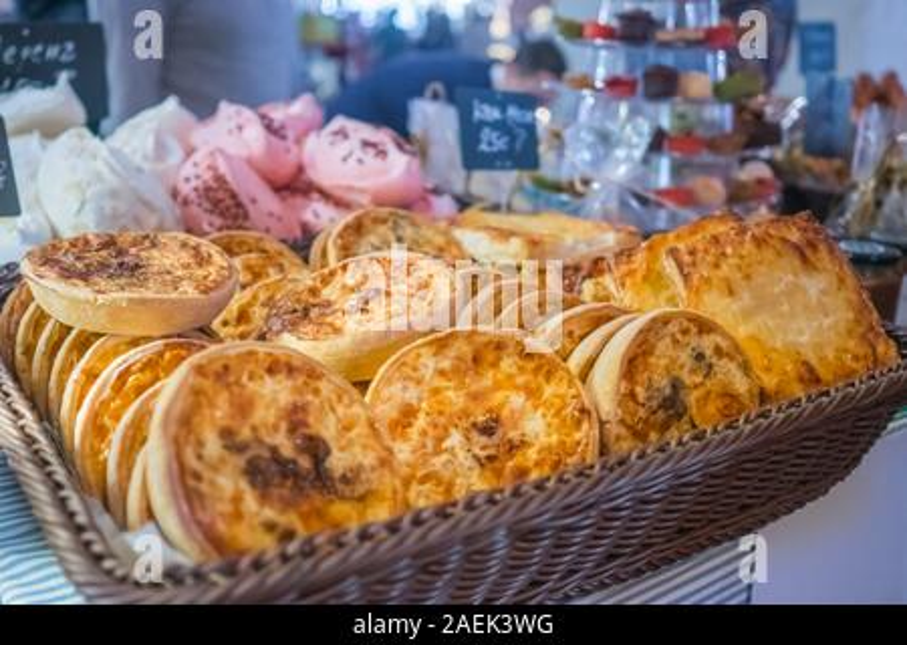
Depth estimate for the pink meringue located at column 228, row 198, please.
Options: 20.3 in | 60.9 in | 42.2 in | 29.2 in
42.2 in
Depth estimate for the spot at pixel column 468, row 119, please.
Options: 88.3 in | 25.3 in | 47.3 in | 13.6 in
47.3 in
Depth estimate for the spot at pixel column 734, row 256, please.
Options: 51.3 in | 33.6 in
33.6 in
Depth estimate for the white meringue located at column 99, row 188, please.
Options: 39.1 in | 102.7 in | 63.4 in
39.1 in
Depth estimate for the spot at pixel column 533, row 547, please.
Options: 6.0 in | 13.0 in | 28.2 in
28.2 in
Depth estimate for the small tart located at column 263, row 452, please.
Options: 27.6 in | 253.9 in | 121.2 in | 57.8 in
27.6 in
